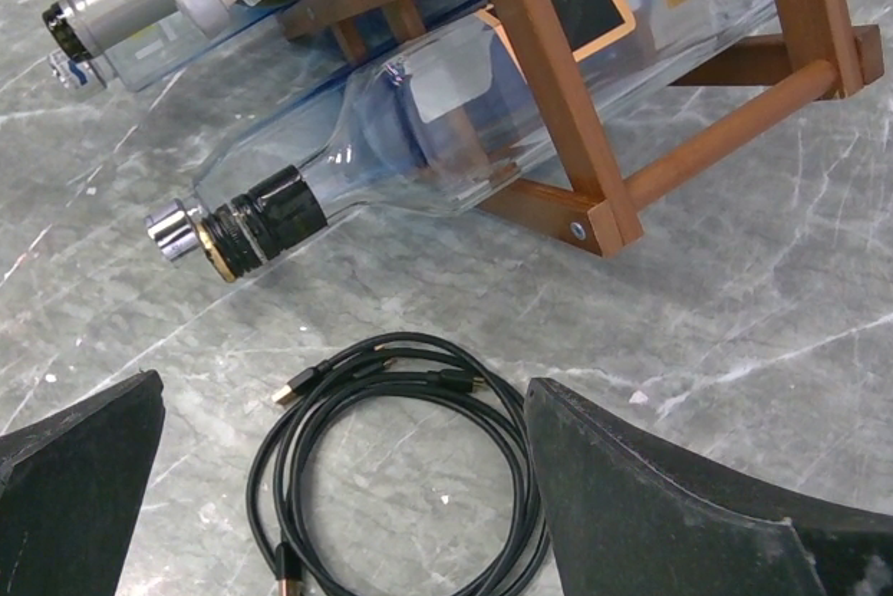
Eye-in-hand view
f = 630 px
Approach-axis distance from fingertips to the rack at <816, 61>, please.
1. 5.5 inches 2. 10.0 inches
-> 1
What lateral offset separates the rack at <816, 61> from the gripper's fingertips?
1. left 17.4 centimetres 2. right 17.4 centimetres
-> 2
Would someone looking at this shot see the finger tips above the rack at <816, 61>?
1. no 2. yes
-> 1
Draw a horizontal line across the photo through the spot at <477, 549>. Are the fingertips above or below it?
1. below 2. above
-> 2
